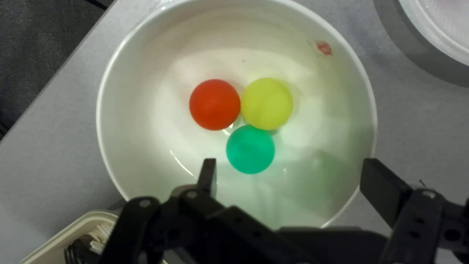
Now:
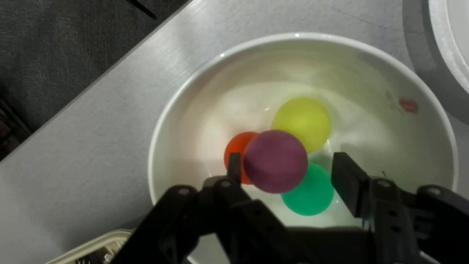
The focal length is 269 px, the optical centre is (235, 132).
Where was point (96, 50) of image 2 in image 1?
hidden
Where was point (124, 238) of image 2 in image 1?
[98, 217]
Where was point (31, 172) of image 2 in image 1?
[10, 171]
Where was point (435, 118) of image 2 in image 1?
[345, 56]
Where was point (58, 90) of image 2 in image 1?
hidden
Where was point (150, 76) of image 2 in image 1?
[104, 63]
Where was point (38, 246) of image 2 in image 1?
[29, 243]
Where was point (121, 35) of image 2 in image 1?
hidden
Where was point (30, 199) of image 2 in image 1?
[14, 198]
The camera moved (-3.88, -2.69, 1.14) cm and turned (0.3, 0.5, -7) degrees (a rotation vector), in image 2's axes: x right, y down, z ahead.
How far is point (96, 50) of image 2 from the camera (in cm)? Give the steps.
In image 1: hidden, so can't triangulate
Estimated depth ≈ 107.2 cm
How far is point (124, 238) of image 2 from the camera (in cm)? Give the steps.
In image 1: (98, 217)
Lens distortion: small
With the camera's turn undone = (98, 217) rotated by (-0.3, -0.5, 7) degrees = (85, 201)
Parallax in x = 85 - 124 = -39 px
Pixels from centre = 85 - 235 = -150 px
Depth = (focal length × move right - pixels from centre × move ahead) / parallax = (269 × (-3.88) - (-150) × 1.14) / (-39) = (-1043.72 - (-171)) / (-39) = -872.72 / (-39) = 22.4 cm
